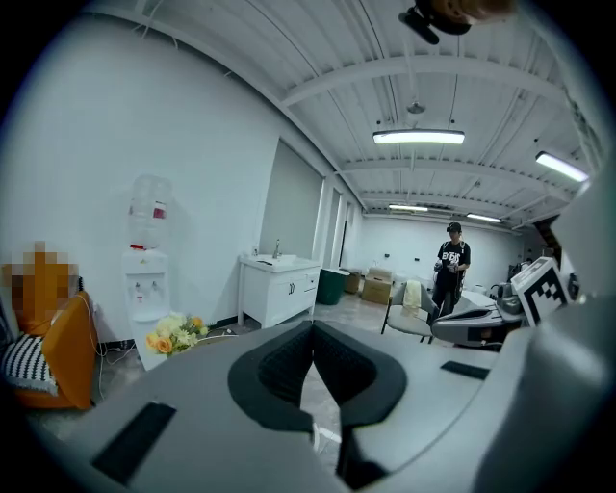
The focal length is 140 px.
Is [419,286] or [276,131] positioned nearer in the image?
[419,286]

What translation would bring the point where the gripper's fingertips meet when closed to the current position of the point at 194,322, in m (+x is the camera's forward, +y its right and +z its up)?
(0.248, -0.377, -0.179)

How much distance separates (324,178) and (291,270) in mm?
2474

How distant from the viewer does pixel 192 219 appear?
102.6 centimetres

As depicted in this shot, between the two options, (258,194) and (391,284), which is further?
(391,284)

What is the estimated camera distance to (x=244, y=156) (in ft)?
4.38

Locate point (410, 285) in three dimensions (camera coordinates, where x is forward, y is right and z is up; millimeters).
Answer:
(1409, 1093, -409)

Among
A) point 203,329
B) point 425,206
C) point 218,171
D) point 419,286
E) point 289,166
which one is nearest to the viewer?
point 203,329

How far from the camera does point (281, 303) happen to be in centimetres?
143.9

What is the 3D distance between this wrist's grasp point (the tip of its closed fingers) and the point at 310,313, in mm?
2184

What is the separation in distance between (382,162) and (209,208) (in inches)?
119.28

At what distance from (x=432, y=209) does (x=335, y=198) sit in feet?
10.45

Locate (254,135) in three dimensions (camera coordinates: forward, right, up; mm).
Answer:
(1361, -656, 1305)

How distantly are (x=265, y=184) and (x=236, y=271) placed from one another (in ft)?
3.51

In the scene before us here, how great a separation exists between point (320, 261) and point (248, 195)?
2.09 meters

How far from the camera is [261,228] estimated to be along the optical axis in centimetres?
168.8

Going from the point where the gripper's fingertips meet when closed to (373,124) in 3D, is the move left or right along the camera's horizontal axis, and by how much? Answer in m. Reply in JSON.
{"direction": "right", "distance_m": 0.919}

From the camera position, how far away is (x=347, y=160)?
2.82 meters

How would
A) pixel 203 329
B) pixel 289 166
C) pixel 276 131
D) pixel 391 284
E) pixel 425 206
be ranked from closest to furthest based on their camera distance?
pixel 203 329, pixel 276 131, pixel 289 166, pixel 391 284, pixel 425 206

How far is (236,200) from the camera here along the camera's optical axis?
1.36 metres

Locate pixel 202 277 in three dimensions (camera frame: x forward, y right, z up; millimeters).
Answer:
(1158, -1015, -272)

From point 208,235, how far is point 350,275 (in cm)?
295.8

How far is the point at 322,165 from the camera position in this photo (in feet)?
9.07

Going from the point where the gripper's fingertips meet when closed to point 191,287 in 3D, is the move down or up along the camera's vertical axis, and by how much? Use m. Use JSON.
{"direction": "down", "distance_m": 0.296}

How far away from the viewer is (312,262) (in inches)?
76.62

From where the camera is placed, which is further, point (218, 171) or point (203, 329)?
point (218, 171)

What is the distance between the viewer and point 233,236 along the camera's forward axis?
1390 mm
